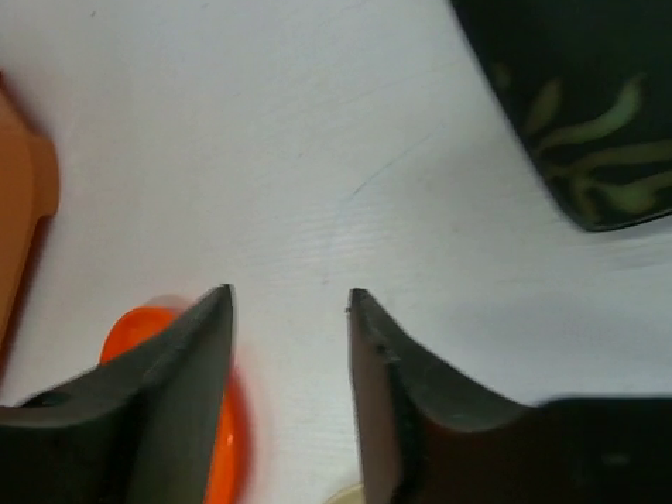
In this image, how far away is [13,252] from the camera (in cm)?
45.6

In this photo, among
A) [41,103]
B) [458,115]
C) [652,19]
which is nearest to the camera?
[652,19]

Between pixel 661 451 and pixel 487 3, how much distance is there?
20.4 cm

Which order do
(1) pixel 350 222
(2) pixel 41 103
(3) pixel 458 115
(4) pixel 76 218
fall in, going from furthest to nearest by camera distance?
1. (2) pixel 41 103
2. (4) pixel 76 218
3. (1) pixel 350 222
4. (3) pixel 458 115

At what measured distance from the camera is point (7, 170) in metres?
0.42

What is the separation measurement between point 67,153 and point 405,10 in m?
0.33

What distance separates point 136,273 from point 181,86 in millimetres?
135

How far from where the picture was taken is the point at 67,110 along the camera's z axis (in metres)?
0.45

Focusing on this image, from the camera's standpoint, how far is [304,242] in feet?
0.95

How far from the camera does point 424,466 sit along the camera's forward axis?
59mm

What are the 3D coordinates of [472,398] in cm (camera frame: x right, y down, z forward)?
(1.9, 2.1, 8.0)

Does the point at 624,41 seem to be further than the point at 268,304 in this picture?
No

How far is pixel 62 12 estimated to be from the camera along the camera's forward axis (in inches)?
17.78

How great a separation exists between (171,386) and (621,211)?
0.491 ft

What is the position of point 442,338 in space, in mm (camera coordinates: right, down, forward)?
(46, 37, 242)

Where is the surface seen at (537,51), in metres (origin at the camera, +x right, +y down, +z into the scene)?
(0.072, -0.072, 0.198)

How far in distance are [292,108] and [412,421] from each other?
24.5cm

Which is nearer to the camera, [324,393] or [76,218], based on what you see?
[324,393]

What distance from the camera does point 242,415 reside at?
0.32 metres

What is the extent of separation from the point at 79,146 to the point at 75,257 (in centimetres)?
9.1

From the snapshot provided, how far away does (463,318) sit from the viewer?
236 millimetres

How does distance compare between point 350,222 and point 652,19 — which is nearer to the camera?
point 652,19

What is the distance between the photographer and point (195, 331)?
11.0 cm
